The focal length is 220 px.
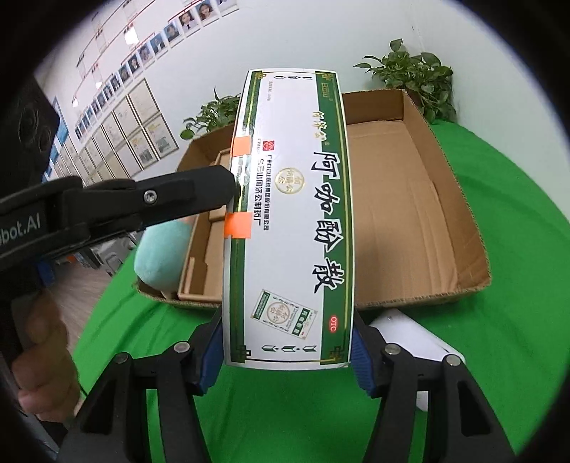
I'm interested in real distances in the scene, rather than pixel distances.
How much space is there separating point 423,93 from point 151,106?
1719 millimetres

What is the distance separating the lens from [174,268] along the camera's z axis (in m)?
0.27

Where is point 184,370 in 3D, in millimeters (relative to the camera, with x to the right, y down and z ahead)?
(-37, 45, 63)

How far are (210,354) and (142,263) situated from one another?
0.25 m

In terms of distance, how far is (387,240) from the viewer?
251mm

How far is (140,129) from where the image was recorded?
4.298 ft

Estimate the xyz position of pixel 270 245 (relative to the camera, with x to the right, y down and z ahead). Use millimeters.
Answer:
(-6, 0, 95)

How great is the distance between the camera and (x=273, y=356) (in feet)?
0.29

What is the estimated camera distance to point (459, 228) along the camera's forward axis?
0.19 metres

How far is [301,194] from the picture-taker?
97 mm

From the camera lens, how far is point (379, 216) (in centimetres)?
26.9

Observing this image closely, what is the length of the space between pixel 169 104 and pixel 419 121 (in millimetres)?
1585

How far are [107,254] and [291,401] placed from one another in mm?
2311

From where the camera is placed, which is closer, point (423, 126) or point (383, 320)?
point (383, 320)

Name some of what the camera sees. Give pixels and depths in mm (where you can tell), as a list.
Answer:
- worktop (498, 213)
- white case (416, 342): 164 mm
- cardboard tray (459, 213): 183 mm
- medicine box (289, 228): 95 mm

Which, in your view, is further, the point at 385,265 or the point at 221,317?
the point at 385,265

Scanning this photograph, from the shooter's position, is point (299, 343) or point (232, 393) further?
point (232, 393)

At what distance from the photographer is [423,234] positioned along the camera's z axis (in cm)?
23.4
